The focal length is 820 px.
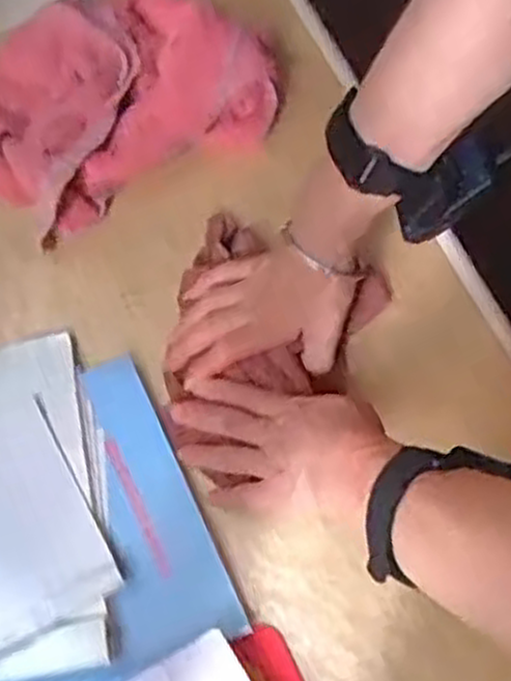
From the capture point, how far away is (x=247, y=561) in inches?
20.83

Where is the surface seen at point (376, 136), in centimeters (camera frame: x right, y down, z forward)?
(6.6, -10.9, 45.6)

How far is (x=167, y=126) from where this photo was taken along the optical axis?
0.64 metres

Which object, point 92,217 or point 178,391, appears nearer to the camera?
point 178,391

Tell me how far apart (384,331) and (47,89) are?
0.33 metres

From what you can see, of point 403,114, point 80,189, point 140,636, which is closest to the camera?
point 403,114

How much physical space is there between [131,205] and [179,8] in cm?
15.6

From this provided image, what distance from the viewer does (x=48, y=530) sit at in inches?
21.08

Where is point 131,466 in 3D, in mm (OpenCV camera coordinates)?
(-84, 86, 556)

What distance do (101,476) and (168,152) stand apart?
0.25 m

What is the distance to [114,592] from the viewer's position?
50.5cm

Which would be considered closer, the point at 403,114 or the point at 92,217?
the point at 403,114

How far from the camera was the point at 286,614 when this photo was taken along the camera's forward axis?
0.51 m

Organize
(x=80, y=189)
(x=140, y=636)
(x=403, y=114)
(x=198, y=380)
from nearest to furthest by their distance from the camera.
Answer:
(x=403, y=114), (x=140, y=636), (x=198, y=380), (x=80, y=189)

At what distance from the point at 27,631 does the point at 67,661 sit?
1.23 inches

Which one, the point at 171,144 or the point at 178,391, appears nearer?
the point at 178,391

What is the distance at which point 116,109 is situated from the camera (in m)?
0.64

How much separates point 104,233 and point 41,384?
0.13 metres

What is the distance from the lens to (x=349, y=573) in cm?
51.3

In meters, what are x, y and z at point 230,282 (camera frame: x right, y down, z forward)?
(-0.017, -0.039, 0.578)

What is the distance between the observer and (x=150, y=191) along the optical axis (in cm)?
63.6

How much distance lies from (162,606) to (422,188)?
0.30 m

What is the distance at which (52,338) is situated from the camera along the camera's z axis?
23.17 inches
